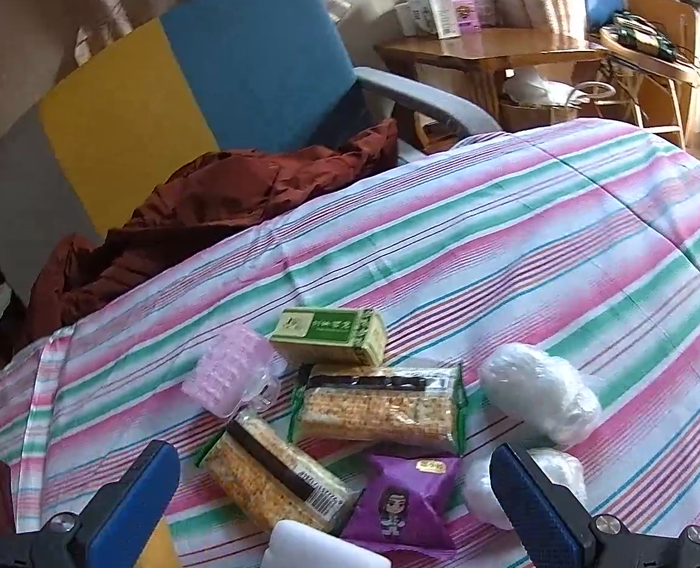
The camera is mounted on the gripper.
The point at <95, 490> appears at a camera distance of 21.9 cm.
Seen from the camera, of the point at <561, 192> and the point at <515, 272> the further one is the point at <561, 192>.
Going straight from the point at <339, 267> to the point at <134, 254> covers 34.3 cm.
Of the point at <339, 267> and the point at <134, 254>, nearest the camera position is the point at <339, 267>.
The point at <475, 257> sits 29.8 cm from the camera.
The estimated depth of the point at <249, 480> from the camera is 19.0 cm.
